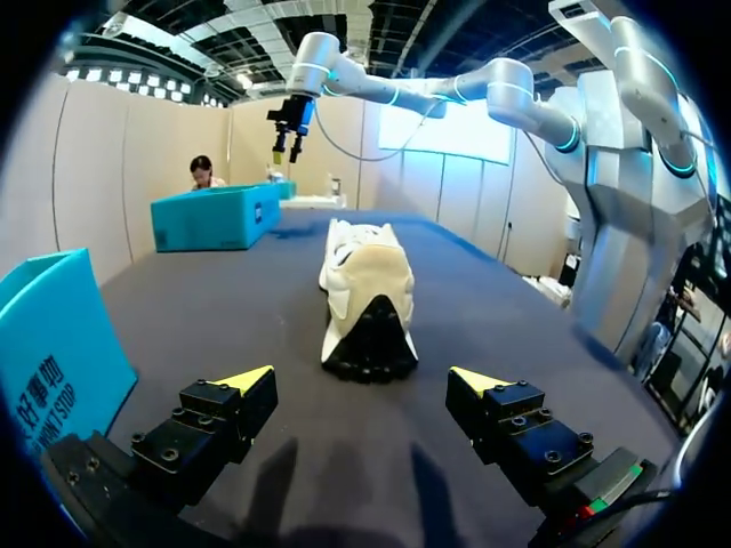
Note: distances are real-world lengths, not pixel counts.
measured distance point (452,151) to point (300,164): 61.5 in
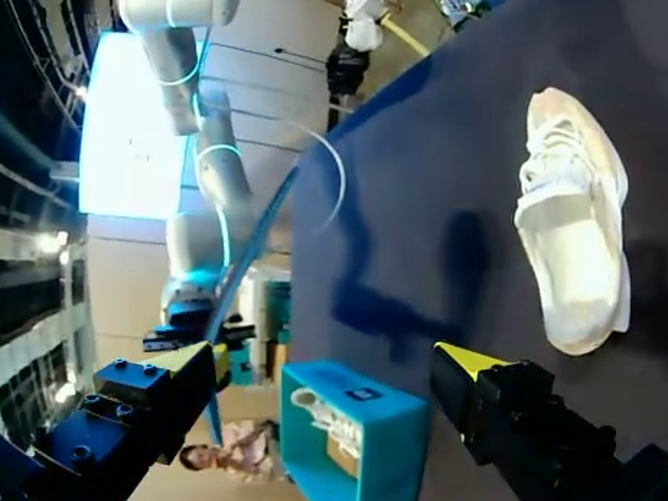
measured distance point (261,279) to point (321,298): 42.1 in
